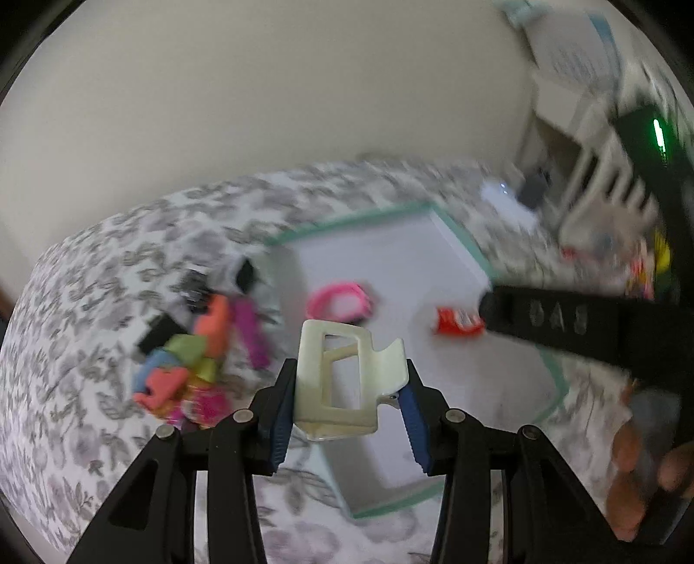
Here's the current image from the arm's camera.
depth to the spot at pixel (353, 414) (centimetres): 9.9
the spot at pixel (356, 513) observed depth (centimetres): 14.6
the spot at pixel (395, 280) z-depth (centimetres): 29.1
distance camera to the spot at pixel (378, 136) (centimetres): 45.0
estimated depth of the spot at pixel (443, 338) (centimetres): 24.9
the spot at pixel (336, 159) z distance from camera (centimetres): 47.9
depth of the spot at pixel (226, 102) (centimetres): 34.3
